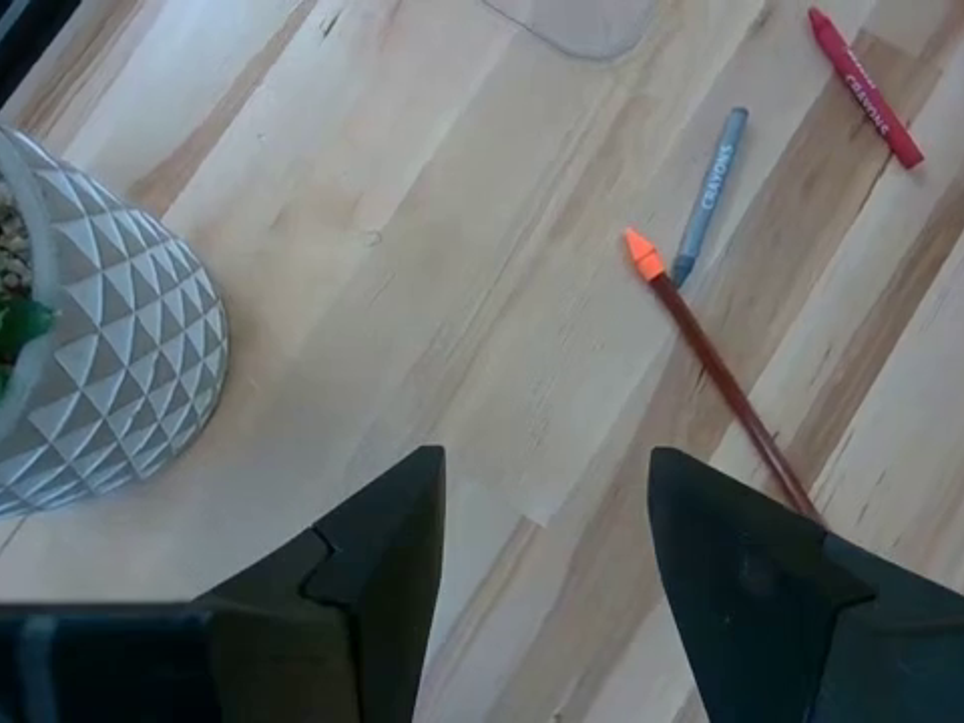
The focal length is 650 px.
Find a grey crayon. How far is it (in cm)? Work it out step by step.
Position in the image: (732, 131)
Opposite edges: (676, 283), (742, 108)
Apparent size = sqrt((742 - 676)^2 + (283 - 108)^2) = 187 px
Physical size ≈ 8.8 cm
Distance = focal length * physical size / apparent size = 650 * 8.8 / 187 = 30.6 cm
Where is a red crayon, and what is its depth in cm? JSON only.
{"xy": [830, 39], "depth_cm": 29.9}
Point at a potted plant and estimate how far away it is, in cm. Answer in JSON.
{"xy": [41, 314], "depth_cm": 16.5}
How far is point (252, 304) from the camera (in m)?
0.292
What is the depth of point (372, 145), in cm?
29.9
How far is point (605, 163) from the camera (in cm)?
29.8
